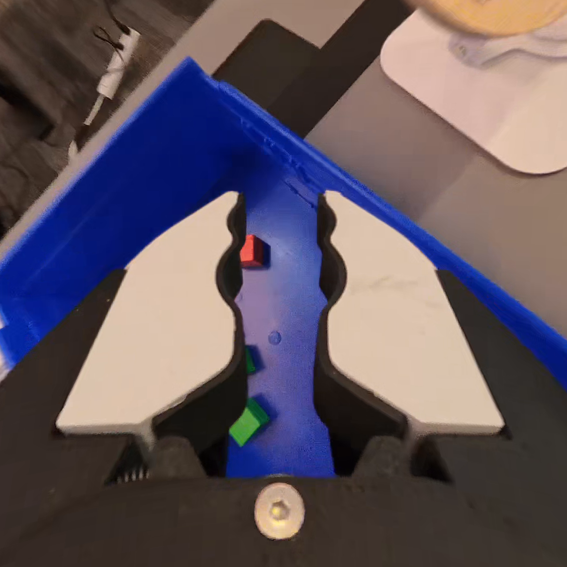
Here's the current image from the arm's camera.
I need to know which is nearer the camera, the surface at [223, 363] or the surface at [374, 164]. Answer in a sentence.
Of the surface at [223, 363] and the surface at [374, 164], the shallower in depth is the surface at [223, 363].

Distance of the surface at [528, 234] from the lens in metres? Answer in a sentence.
Relative to the camera, the surface at [528, 234] sits at a depth of 0.264 m.

What's the range from the camera to the surface at [47, 85] in metres? Answer in a sentence.
The camera sees the surface at [47, 85] at a depth of 1.588 m.

